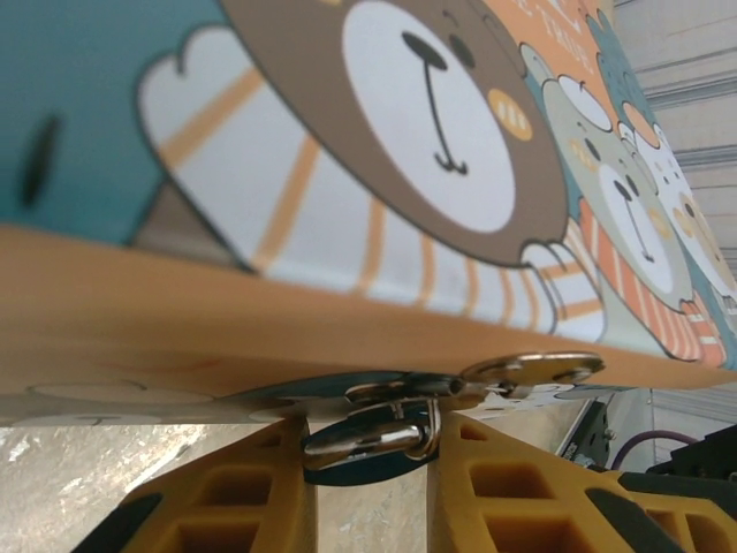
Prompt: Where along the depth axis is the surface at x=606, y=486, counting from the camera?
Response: ~6.3 cm

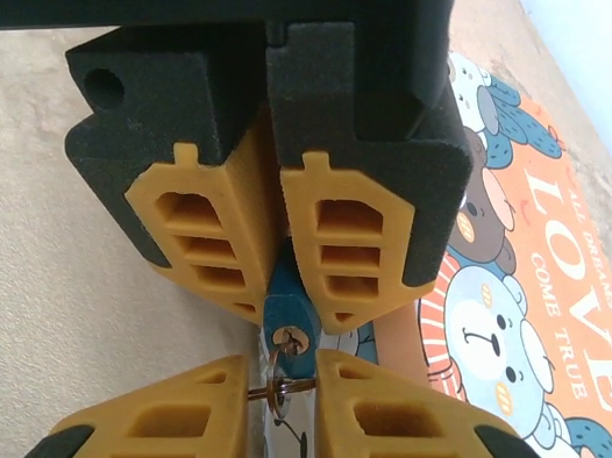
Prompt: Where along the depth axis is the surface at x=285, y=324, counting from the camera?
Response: ~9.8 cm

